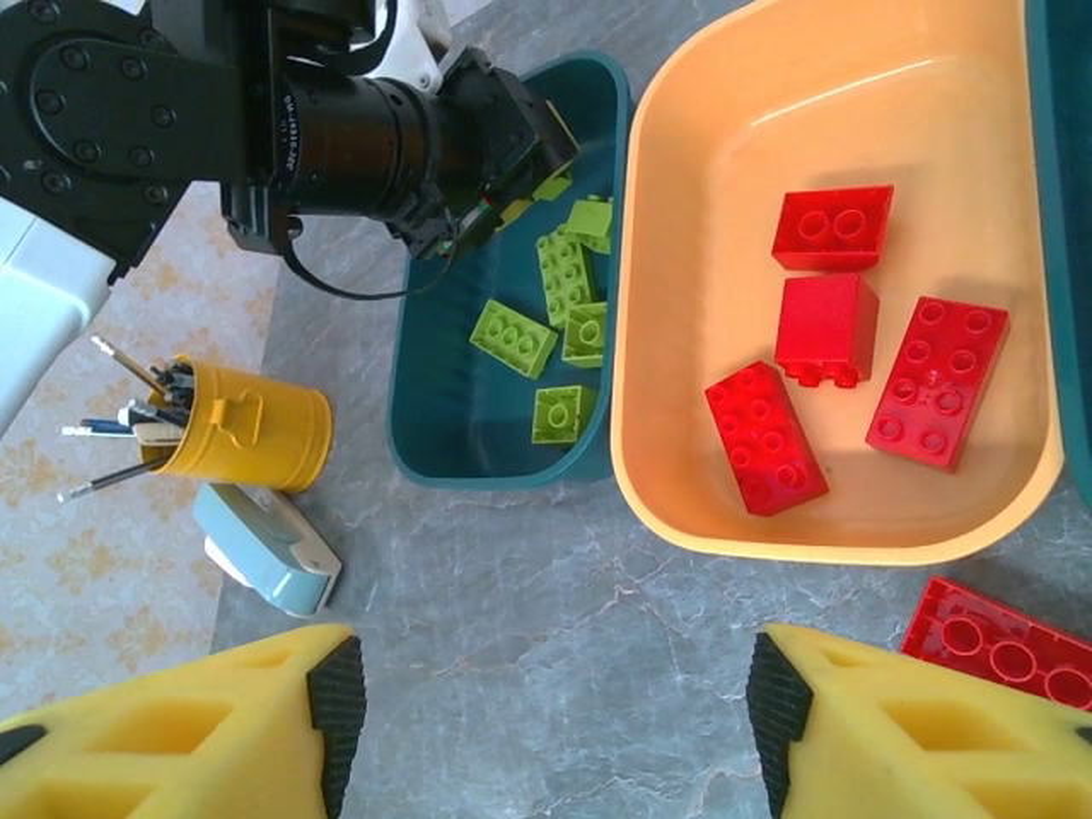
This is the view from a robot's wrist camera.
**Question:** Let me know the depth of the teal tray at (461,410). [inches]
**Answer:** Maybe 17.4 in.

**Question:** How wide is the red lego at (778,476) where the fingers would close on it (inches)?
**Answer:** 1.3 in or so.

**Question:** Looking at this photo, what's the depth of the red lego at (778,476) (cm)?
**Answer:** The camera is 28.6 cm from the red lego at (778,476).

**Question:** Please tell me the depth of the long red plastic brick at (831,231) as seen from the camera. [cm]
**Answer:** Depth: 29.4 cm.

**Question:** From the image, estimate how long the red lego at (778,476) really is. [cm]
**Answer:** Around 6.5 cm, longest side.

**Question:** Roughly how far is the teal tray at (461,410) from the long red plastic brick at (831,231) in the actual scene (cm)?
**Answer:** Looks like 24.9 cm.

